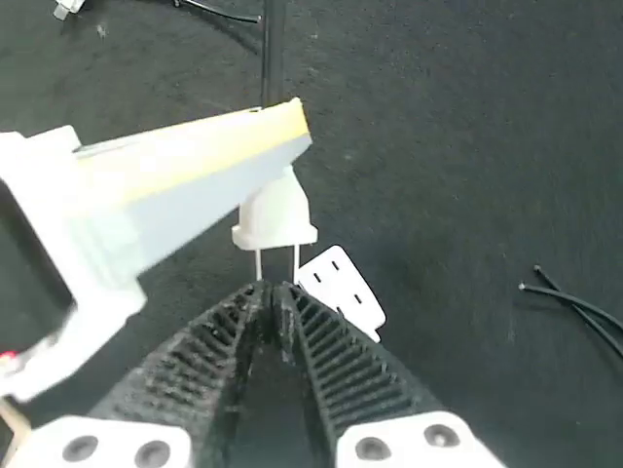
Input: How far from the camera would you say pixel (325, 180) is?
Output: Pixel (325, 180) is at a depth of 10.7 inches.
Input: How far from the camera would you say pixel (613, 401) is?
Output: Pixel (613, 401) is at a depth of 9.8 inches.
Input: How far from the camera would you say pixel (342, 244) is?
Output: Pixel (342, 244) is at a depth of 10.3 inches.
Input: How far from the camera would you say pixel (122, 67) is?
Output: Pixel (122, 67) is at a depth of 11.2 inches.
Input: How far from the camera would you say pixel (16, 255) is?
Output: Pixel (16, 255) is at a depth of 3.1 inches.
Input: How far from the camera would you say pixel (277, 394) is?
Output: Pixel (277, 394) is at a depth of 9.3 inches.
